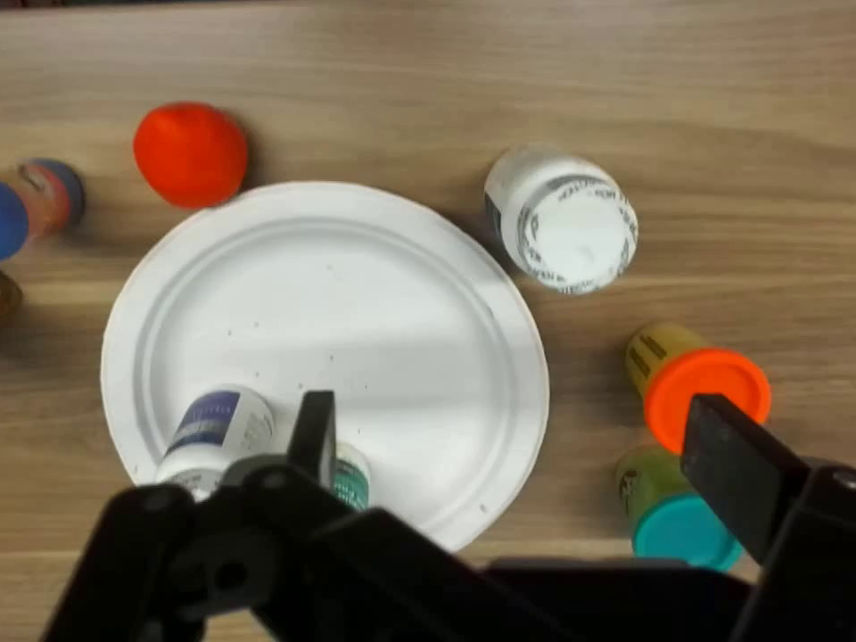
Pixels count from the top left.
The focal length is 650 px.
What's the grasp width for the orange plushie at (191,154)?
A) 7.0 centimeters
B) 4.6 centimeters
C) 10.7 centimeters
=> B
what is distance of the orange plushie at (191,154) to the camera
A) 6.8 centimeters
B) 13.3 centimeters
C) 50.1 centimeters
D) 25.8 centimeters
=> D
